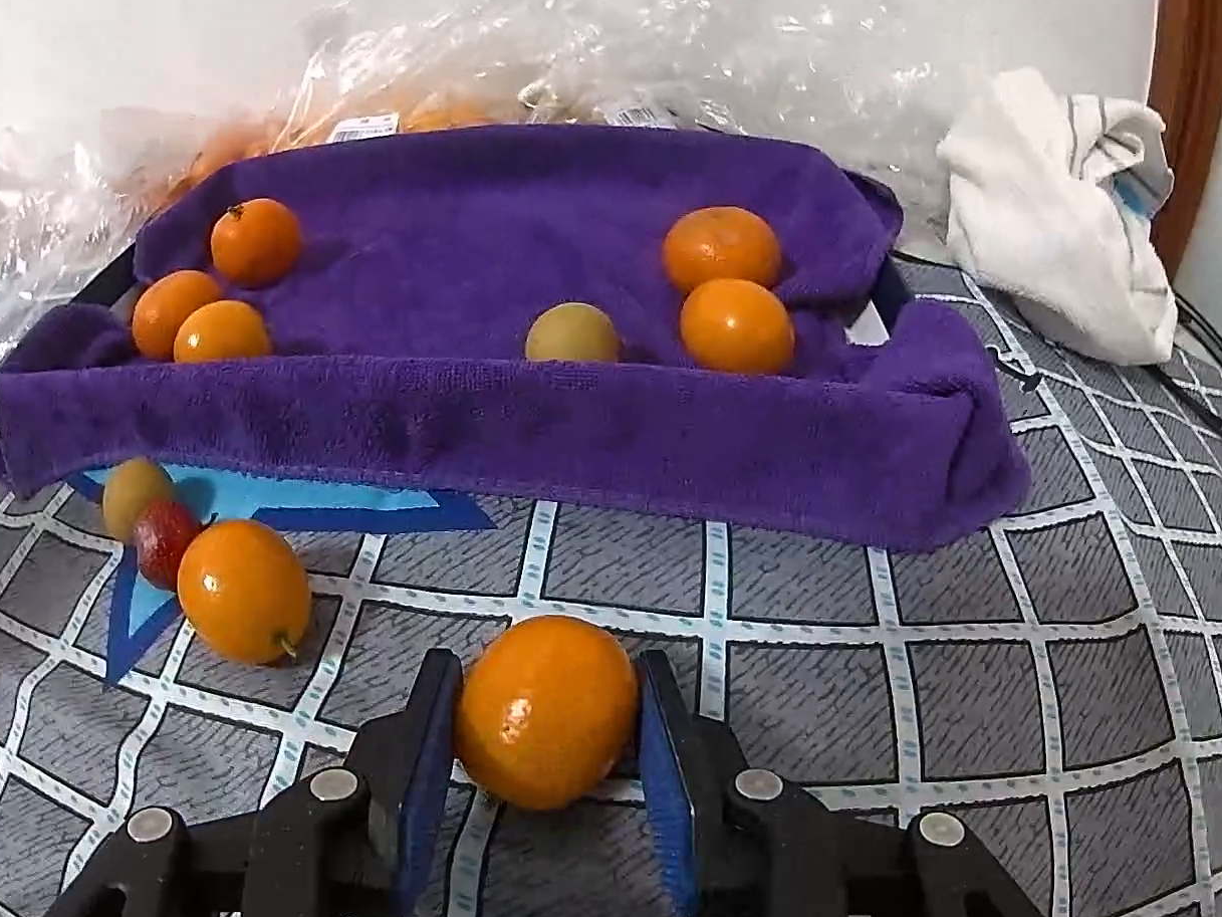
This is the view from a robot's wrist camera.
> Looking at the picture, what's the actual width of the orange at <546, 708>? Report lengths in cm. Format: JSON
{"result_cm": 3.0}
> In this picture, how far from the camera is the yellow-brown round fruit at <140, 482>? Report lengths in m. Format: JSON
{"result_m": 0.150}
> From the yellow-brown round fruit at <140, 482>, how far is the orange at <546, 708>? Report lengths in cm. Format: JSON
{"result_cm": 13.4}
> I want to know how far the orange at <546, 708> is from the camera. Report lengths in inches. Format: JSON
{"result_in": 3.9}
